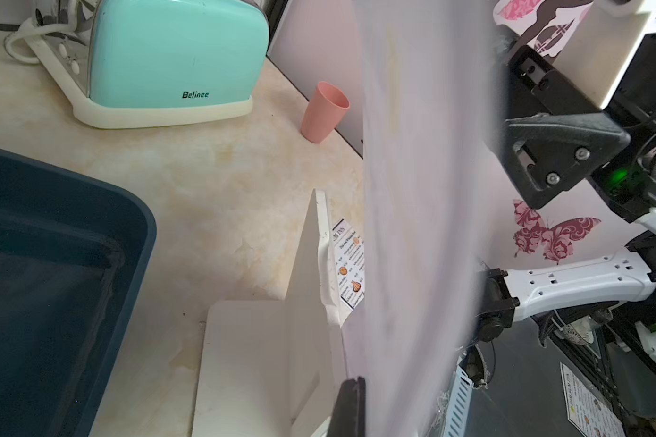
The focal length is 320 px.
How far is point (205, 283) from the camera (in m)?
0.387
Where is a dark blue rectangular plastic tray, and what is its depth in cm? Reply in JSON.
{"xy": [28, 241], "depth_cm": 30.7}
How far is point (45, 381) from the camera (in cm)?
26.1
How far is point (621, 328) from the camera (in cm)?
114.6
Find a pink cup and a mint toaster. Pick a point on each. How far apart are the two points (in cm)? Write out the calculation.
Pink cup: at (326, 107), depth ~ 63.8 cm
Mint toaster: at (160, 56), depth ~ 40.6 cm
Offset across the image ~ 19.1 cm
Depth offset = 63.8 - 40.6 = 23.2 cm
Distance = sqrt(offset across the image**2 + depth offset**2) = sqrt(19.1**2 + 23.2**2) = 30.1 cm
